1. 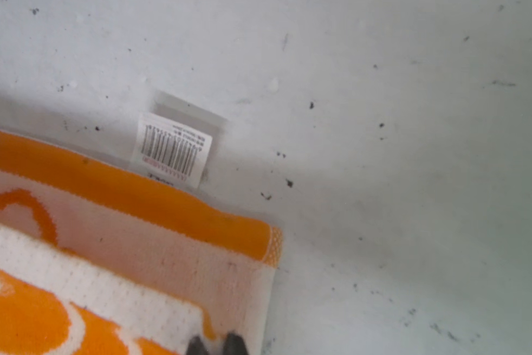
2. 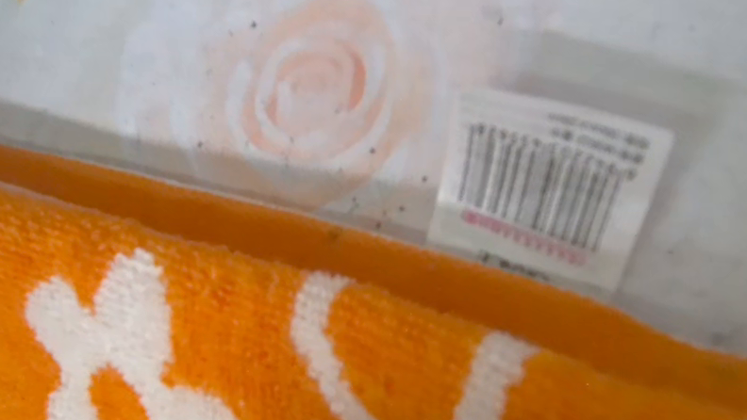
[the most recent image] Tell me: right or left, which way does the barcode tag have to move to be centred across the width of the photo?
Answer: left
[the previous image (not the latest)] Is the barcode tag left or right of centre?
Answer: left
